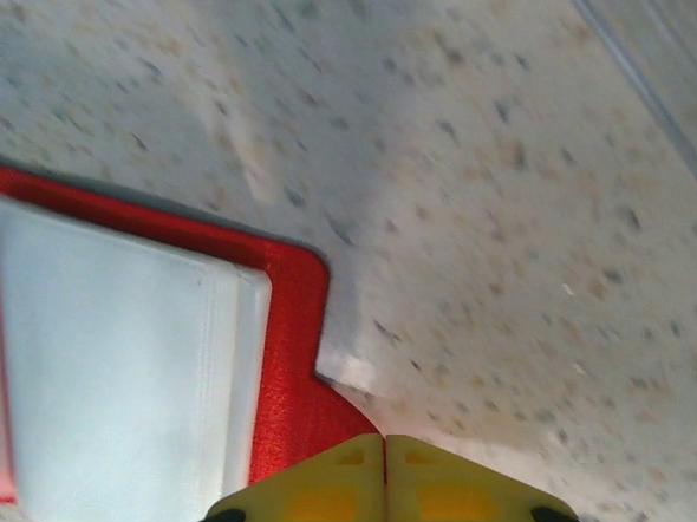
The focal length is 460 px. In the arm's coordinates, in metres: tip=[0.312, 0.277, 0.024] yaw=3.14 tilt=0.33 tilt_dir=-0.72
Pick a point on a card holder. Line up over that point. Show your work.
Card holder: at (135, 335)
Going straight down, the gripper lands at: (400, 427)
Error right in the image ≈ -0.061 m
Error up in the image ≈ 0.021 m
Image right, in the arm's axes = (cos(yaw), sin(yaw)) = (cos(3.14), sin(3.14)) = (-1.000, 0.002)
Image up, in the arm's axes = (-sin(yaw), cos(yaw)) = (-0.002, -1.000)
Move = error right * image right + error up * image up = -0.061 * (-1.000, 0.002) + 0.021 * (-0.002, -1.000) = (0.061, -0.021) m
Goal = tip + move = (0.312, 0.277) + (0.061, -0.021) = (0.373, 0.256) m
Length of the move = sqrt(0.061^2 + (-0.021)^2) = 0.065 m
Lined up before the move (within 0.02 m)? 0.065 >= 0.02, so no
